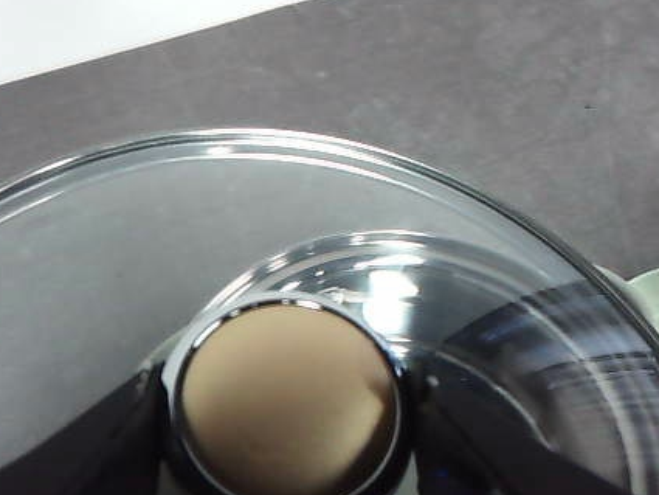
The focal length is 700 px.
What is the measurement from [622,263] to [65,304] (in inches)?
18.95

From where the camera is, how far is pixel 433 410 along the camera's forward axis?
0.359ft

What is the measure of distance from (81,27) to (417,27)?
0.355 m

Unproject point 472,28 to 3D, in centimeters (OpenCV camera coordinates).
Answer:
(15.3, -23.6, 76.9)

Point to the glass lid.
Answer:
[13,318]

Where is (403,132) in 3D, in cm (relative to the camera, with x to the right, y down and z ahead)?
(6.9, -10.8, 66.4)

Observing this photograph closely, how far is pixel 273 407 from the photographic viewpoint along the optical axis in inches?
4.36

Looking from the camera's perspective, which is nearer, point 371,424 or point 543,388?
point 371,424

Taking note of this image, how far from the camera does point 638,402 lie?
0.174 meters

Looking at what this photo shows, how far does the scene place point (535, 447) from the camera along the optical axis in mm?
98

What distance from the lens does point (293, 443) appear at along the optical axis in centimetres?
10.9

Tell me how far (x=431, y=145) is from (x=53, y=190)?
0.509 m

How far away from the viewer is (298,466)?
0.107m

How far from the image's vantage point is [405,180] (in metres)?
0.195

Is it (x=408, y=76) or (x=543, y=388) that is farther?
(x=408, y=76)

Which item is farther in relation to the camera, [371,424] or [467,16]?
[467,16]

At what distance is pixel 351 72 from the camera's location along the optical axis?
724 millimetres
